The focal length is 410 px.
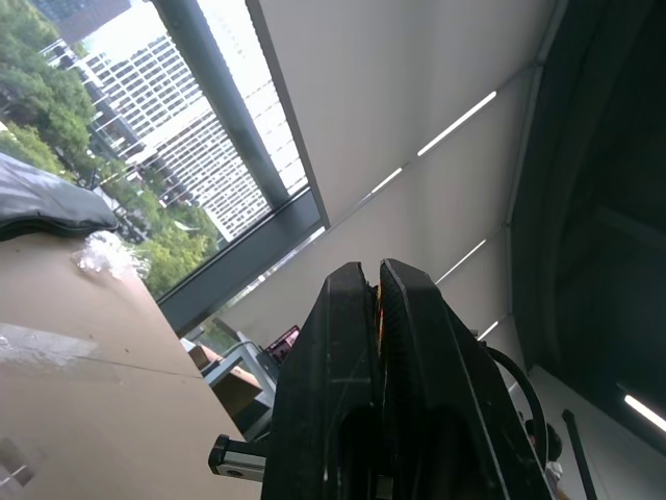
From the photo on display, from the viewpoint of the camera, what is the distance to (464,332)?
7.0 cm

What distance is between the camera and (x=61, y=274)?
50.2cm

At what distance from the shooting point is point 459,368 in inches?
2.43

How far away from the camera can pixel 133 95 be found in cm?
135.6

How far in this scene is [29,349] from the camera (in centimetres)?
32.3

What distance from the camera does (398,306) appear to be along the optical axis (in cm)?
7.5

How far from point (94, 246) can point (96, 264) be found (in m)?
0.039

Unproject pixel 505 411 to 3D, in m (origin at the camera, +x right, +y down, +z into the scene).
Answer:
(0.025, 0.024, 0.060)

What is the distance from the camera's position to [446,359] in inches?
2.46

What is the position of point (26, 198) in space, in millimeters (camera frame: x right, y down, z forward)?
(-355, -62, 466)

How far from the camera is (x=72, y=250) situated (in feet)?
1.902

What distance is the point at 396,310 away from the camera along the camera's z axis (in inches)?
2.93

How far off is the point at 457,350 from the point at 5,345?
1.172ft

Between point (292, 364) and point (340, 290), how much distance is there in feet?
0.055

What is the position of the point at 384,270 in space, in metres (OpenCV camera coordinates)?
(0.011, 0.004, 0.092)
